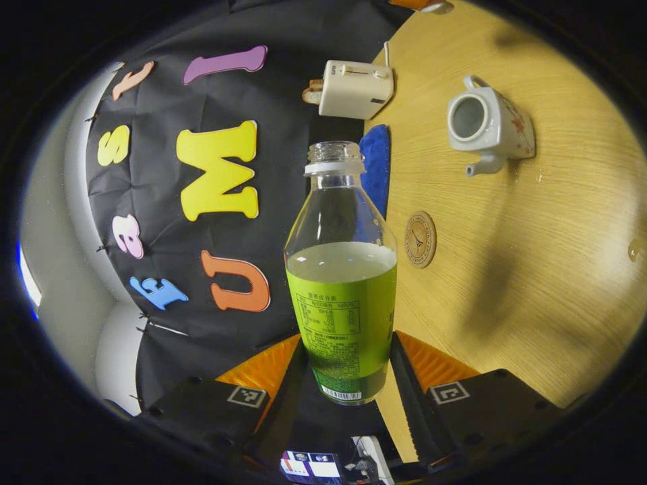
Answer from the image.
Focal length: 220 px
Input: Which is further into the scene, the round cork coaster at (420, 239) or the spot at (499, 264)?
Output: round cork coaster at (420, 239)
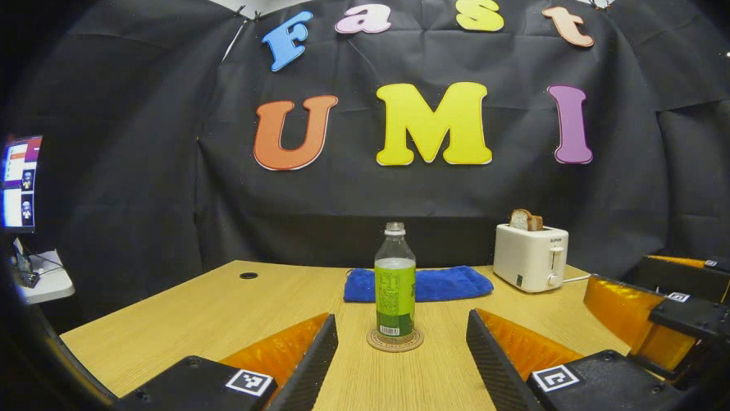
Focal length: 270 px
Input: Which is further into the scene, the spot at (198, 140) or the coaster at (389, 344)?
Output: spot at (198, 140)
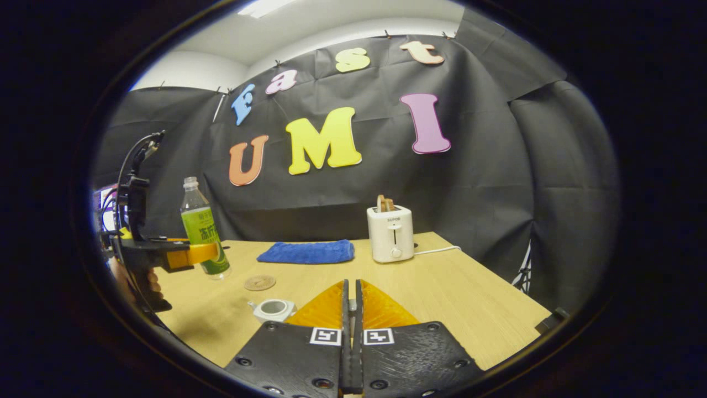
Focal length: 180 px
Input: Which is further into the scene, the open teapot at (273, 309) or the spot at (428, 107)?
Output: spot at (428, 107)
